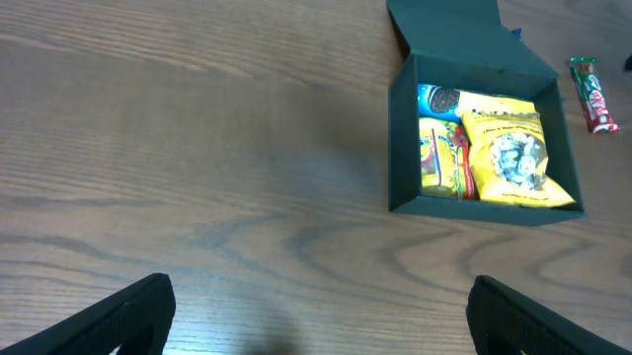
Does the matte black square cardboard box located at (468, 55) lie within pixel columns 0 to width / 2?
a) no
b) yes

a) no

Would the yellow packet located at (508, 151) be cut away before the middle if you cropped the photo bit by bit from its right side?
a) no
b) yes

b) yes

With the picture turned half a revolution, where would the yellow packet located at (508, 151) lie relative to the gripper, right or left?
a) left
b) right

a) left

